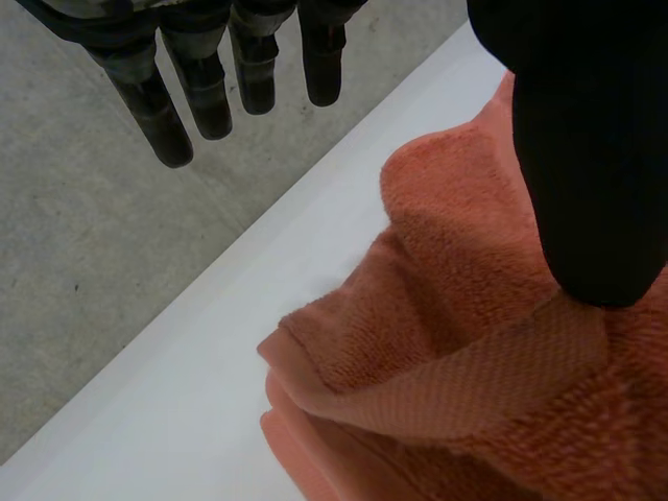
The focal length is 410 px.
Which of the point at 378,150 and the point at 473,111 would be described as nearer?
the point at 473,111

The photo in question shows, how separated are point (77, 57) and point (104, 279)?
0.284m

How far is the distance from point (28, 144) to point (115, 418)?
35.7 cm

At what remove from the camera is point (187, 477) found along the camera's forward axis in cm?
22.0

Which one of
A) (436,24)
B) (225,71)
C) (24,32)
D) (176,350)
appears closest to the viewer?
(176,350)

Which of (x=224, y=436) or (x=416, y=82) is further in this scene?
(x=416, y=82)

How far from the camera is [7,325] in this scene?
498 millimetres

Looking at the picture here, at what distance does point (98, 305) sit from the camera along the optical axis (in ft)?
1.777

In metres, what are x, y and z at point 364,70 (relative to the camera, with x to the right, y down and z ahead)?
(0.052, -0.318, 0.707)

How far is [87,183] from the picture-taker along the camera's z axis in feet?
1.726

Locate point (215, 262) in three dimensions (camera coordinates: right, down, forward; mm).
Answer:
(-172, 12, 592)

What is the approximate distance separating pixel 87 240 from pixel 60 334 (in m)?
0.125

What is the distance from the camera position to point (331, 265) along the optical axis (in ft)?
1.018

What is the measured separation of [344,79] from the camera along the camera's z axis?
0.691m

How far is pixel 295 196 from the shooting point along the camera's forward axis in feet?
1.879

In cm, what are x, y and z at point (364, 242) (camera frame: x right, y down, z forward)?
(2.2, -0.8, 30.1)

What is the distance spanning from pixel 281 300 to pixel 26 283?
386mm

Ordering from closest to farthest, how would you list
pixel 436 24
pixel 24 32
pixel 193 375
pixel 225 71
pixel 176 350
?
pixel 193 375 → pixel 176 350 → pixel 24 32 → pixel 225 71 → pixel 436 24

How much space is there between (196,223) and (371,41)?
0.435 m

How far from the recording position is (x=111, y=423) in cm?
36.1

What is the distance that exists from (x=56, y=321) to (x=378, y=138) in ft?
1.554

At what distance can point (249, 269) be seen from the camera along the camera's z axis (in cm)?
44.0

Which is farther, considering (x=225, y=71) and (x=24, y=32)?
(x=225, y=71)
